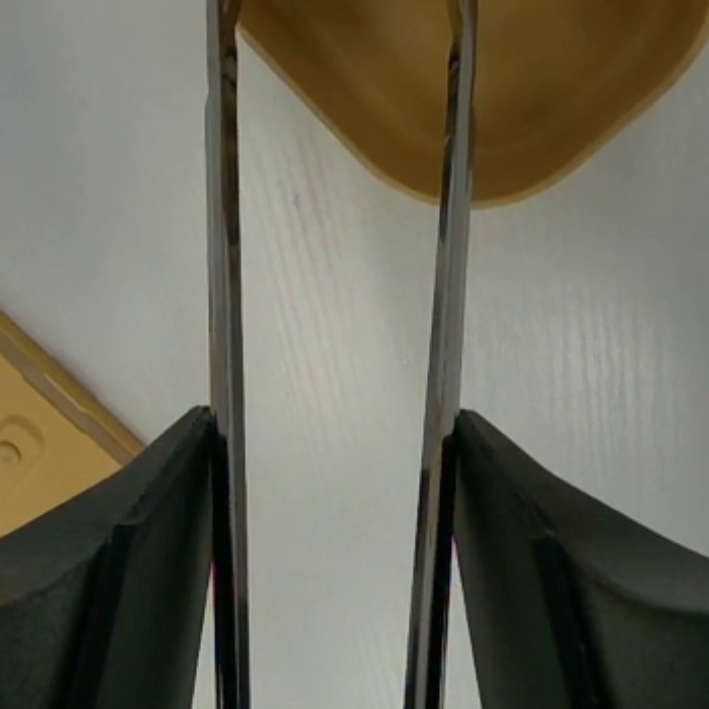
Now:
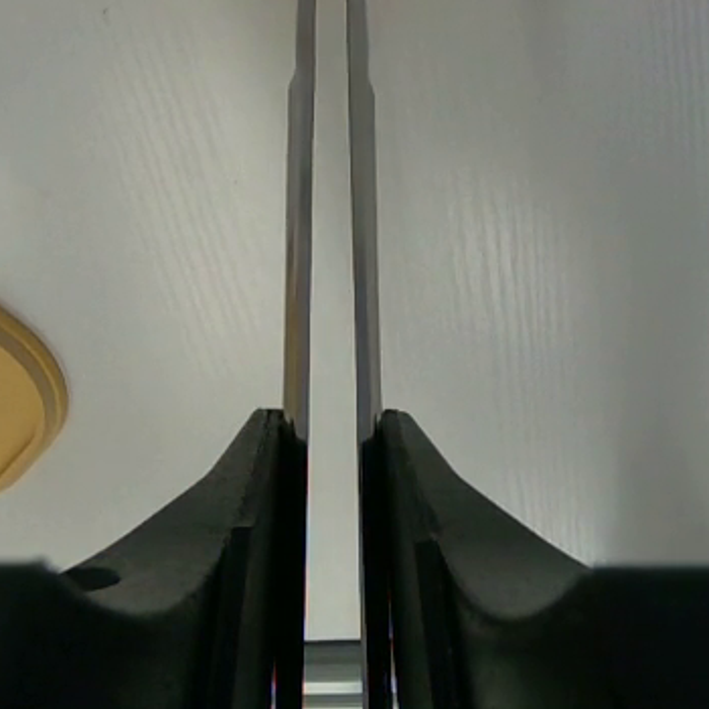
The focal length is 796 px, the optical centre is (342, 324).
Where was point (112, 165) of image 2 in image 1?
[285, 337]
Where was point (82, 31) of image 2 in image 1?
[271, 214]
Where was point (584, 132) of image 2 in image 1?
out of view
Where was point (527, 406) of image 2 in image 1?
hidden
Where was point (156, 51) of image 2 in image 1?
[342, 237]
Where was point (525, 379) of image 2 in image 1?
hidden
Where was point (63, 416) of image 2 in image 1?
hidden
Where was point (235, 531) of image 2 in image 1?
on the gripper
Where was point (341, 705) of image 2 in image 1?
out of view
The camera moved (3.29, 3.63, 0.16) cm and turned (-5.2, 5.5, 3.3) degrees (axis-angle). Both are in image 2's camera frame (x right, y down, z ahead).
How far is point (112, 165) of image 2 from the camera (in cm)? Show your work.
Match in image 1: (285, 337)
Lens distortion: small
Without the rotation = (285, 337) rotated by (5.2, -5.5, -3.3) degrees = (206, 270)
Shift in y = 270 − 165 = 105 px
Pixels from centre = 270 − 324 = -54 px
Depth = (focal length × move down − pixels from centre × move ahead) ÷ shift = (796 × 3.63 − (-54) × 0.16) ÷ 105 = (2889.48 − (-8.64)) ÷ 105 = 2898.12 ÷ 105 = 27.6 cm
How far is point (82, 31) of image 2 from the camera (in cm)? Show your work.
Match in image 1: (271, 214)
Lens distortion: small
Without the rotation = (271, 214) rotated by (5.2, -5.5, -3.3) degrees = (183, 144)
Shift in y = 144 − 31 = 113 px
Pixels from centre = 144 − 324 = -180 px
Depth = (focal length × move down − pixels from centre × move ahead) ÷ shift = (796 × 3.63 − (-180) × 0.16) ÷ 113 = (2889.48 − (-28.8)) ÷ 113 = 2918.28 ÷ 113 = 25.8 cm
